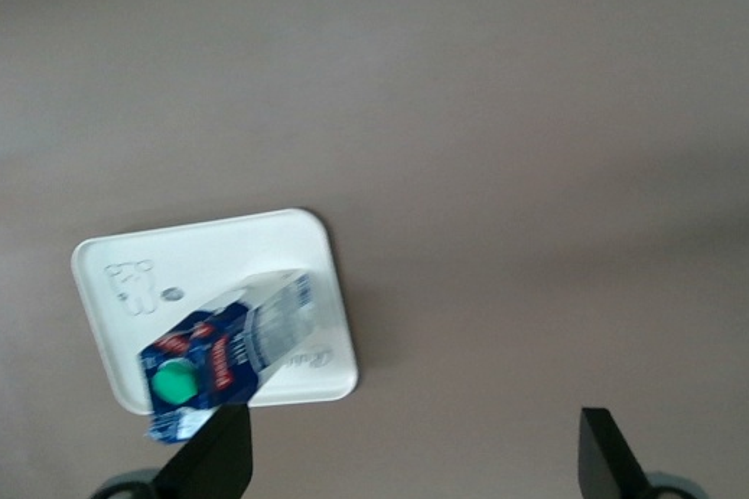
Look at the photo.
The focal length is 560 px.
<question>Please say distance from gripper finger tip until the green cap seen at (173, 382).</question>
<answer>About 335 mm.</answer>
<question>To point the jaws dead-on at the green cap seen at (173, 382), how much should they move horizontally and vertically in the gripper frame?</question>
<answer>202 mm left, 94 mm down.</answer>
